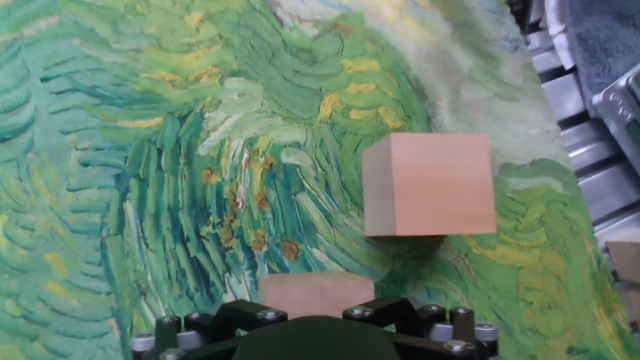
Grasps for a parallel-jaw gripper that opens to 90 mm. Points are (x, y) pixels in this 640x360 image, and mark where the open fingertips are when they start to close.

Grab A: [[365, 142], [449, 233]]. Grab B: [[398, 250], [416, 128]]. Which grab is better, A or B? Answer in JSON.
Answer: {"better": "B", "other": "finger_hits_object"}

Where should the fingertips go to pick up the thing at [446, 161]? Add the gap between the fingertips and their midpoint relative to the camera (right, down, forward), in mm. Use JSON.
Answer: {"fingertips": [[405, 257], [416, 123]], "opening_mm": 85, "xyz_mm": [56, 8, 282]}

